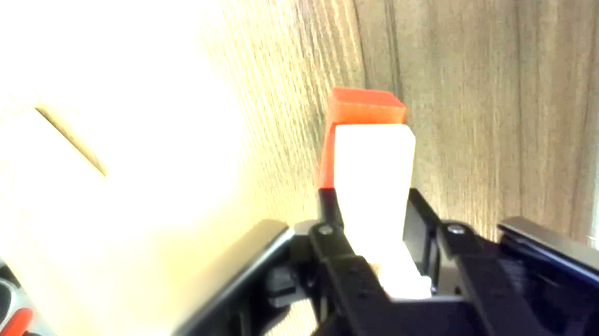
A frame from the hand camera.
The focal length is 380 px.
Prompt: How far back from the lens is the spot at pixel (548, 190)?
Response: The camera is 29.3 centimeters from the spot at pixel (548, 190).

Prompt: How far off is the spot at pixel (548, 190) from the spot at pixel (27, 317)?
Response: Just about 57.4 centimeters.

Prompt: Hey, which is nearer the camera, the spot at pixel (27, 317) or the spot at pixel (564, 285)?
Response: The spot at pixel (564, 285) is nearer the lens.

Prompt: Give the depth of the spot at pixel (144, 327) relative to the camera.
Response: That's 8.4 centimeters.

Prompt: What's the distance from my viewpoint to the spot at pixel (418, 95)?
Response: About 25.3 centimeters from the camera.

